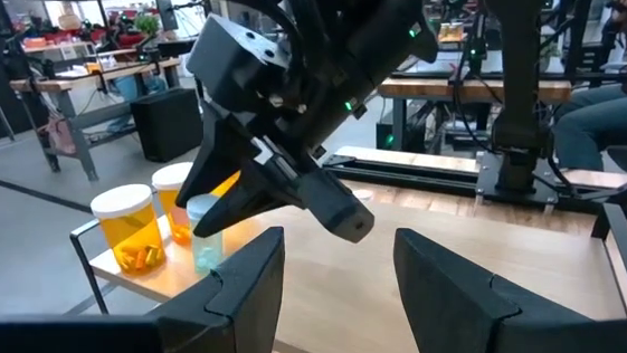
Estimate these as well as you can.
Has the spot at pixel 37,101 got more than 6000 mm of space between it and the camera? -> No
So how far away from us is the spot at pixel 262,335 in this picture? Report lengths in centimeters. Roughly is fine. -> That's 8 cm.
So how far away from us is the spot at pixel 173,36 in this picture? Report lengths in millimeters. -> 3713 mm.
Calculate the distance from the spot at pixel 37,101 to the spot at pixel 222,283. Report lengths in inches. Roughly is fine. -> Just about 144 in.
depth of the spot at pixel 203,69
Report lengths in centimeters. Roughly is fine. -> I'd estimate 20 cm.
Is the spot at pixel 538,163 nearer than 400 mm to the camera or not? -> No
